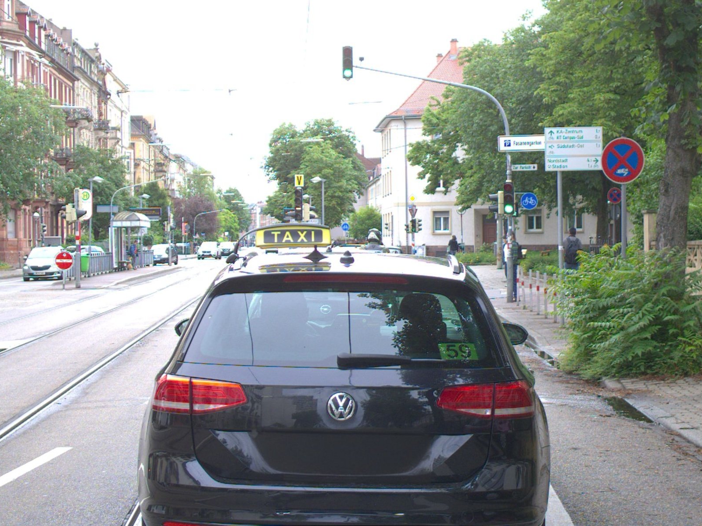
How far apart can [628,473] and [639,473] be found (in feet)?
0.23

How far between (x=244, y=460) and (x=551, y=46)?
51527mm

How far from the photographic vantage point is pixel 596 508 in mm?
8905

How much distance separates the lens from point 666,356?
17.0m

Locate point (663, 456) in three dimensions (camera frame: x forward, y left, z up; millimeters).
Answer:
(11344, -2357, -1450)

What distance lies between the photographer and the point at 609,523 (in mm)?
8486

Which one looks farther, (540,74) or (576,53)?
(540,74)

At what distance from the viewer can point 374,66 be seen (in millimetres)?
38156

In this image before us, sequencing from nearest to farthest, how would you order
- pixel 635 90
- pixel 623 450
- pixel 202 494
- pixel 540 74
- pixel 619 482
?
pixel 202 494 < pixel 619 482 < pixel 623 450 < pixel 635 90 < pixel 540 74

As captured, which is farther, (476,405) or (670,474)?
(670,474)

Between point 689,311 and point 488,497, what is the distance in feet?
39.1

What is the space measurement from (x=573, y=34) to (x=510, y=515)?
41407 mm

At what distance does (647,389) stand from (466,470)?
11.0 m

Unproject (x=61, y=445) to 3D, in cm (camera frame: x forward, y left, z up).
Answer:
(1123, 216, -136)

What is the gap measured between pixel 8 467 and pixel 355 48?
28526 millimetres

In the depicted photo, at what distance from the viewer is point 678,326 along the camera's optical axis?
1749 cm

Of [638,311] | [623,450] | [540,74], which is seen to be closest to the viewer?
[623,450]

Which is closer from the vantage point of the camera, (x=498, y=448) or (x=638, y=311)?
(x=498, y=448)

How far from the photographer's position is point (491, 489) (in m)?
5.75

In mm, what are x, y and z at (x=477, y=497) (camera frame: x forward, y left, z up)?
(5747, -483, -892)

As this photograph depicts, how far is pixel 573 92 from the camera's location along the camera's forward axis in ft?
151

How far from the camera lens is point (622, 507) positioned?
9069 millimetres

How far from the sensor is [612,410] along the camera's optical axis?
14883mm
